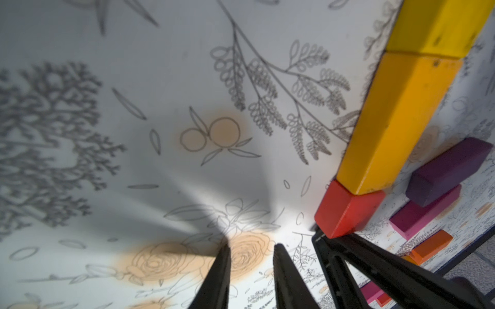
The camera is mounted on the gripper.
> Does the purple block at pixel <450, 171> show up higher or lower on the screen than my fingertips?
higher
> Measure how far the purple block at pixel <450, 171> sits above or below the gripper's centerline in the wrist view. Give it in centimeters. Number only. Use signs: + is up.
2.0
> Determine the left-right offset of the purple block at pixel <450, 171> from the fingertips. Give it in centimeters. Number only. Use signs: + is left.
-14.6
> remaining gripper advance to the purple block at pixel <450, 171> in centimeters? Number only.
4.5
